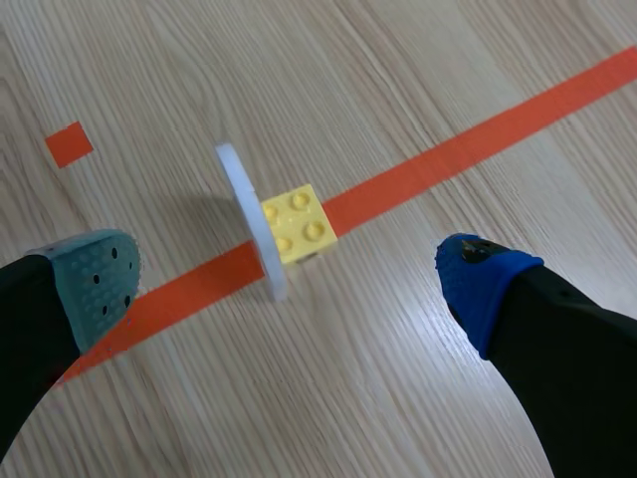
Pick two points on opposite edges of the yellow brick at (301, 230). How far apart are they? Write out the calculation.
Real size: about 3.3 cm
Edge pixels: (287, 192), (310, 254)
Size in the image = sqrt((310 - 287)^2 + (254 - 192)^2) = 66 px
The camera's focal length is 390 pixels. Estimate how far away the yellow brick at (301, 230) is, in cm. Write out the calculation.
Distance = focal length * real size / size in the image = 390 * 3.3 / 66 = 19.5 cm
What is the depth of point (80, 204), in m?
0.206
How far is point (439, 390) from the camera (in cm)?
19.5
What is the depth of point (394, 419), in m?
0.191
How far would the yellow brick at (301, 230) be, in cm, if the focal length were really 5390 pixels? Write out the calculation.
Distance = focal length * real size / size in the image = 5390 * 3.3 / 66 = 269.5 cm
